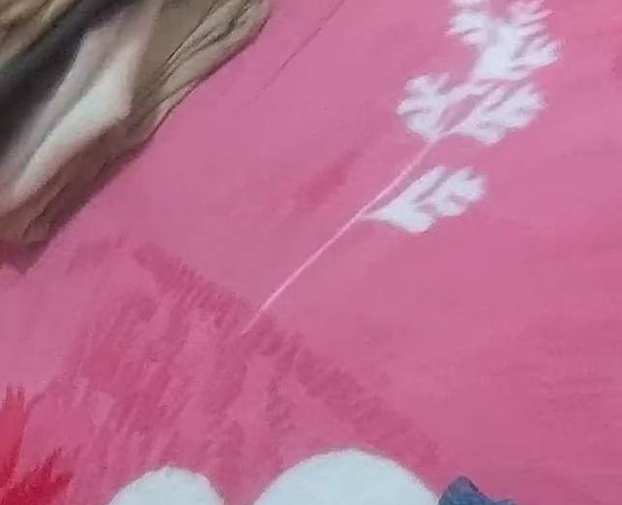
**Question:** depth check: the spot at (x=558, y=487) vs the spot at (x=136, y=431), which is farther
Answer in a sentence.
**Answer:** The spot at (x=136, y=431) is deeper.

**Question:** Which one is more distant from the lens: the spot at (x=525, y=274) or the spot at (x=295, y=282)? Tell me briefly.
**Answer:** the spot at (x=295, y=282)

**Question:** The spot at (x=324, y=400) and the spot at (x=77, y=463): which is further from the camera? Tell me briefly.
**Answer:** Probably the spot at (x=77, y=463).

**Question:** How much distance separates the camera from the spot at (x=389, y=275)? Tell me briefly.
**Answer:** Close to 259 mm.

**Question:** Determine the distance from the spot at (x=324, y=400) to the spot at (x=77, y=463). Tell me briefly.
**Answer:** Around 119 mm.

**Question:** If you stretched a string from the spot at (x=525, y=274) straight to the spot at (x=295, y=282), how long would it be? Answer in a sentence.
**Answer:** It comes to 92 mm.

